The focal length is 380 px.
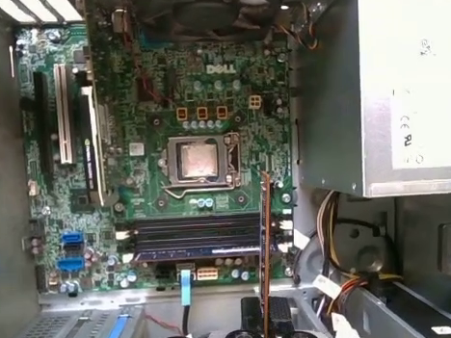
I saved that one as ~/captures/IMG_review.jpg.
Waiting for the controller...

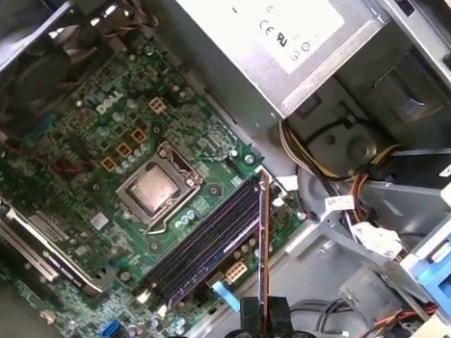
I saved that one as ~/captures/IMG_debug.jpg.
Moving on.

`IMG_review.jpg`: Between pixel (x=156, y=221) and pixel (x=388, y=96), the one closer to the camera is pixel (x=388, y=96).
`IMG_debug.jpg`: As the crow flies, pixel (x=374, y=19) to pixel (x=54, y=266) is 31.0 cm.
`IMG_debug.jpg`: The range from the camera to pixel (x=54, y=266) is 33.1 cm.
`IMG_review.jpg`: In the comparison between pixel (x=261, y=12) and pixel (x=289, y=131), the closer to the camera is pixel (x=261, y=12).
